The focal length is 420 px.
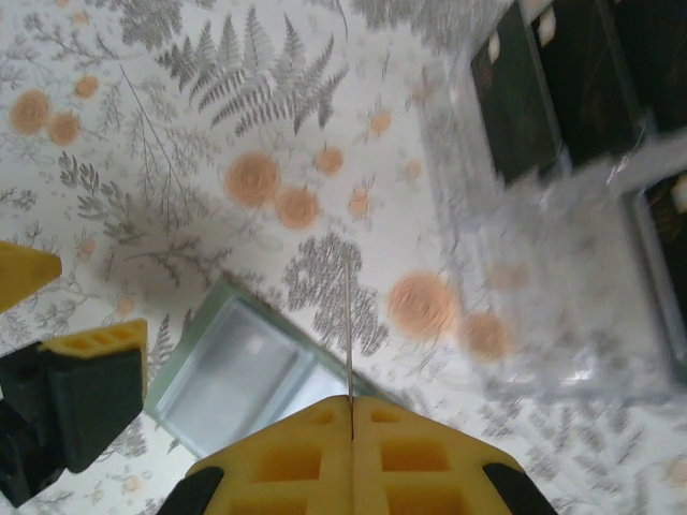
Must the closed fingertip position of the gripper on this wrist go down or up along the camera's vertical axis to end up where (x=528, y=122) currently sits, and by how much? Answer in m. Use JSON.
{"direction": "up", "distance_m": 0.101}

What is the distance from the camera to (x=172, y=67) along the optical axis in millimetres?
328

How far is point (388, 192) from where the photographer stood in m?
0.28

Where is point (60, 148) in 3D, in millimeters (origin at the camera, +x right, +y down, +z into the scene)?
(-233, -88, 337)

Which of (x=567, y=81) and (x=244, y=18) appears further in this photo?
(x=244, y=18)

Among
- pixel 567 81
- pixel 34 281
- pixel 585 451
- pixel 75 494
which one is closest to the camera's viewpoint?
pixel 567 81

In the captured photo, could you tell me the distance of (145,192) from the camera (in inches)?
12.39

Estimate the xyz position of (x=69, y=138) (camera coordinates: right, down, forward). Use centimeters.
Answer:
(-22.6, -9.6, 33.7)

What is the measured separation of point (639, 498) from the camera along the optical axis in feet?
0.73

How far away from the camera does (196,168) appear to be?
1.014 ft

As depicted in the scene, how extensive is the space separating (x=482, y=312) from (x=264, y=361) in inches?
5.46

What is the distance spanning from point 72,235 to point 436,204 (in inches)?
10.86

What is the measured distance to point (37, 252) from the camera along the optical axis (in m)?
0.25

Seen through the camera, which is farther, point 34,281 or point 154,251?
point 154,251

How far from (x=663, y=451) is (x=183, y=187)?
34.3 cm

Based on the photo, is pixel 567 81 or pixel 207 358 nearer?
pixel 567 81

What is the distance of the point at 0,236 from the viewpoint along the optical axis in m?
0.34

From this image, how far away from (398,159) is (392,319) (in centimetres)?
10.6

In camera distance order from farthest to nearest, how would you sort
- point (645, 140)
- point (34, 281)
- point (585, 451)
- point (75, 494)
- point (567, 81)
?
point (75, 494) → point (34, 281) → point (585, 451) → point (567, 81) → point (645, 140)

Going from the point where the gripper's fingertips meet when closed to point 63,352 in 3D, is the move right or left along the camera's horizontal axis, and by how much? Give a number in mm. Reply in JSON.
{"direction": "left", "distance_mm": 116}

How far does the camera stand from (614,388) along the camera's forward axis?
0.23 m

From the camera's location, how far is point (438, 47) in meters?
0.29

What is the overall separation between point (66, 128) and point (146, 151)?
0.08m

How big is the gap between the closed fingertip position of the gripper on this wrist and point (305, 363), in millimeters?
175

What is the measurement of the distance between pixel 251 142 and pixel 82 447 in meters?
0.21

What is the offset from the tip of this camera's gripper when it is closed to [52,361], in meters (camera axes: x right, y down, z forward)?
(-0.116, 0.005, 0.069)

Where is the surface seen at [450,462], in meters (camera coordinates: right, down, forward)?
(0.016, 0.032, 0.065)
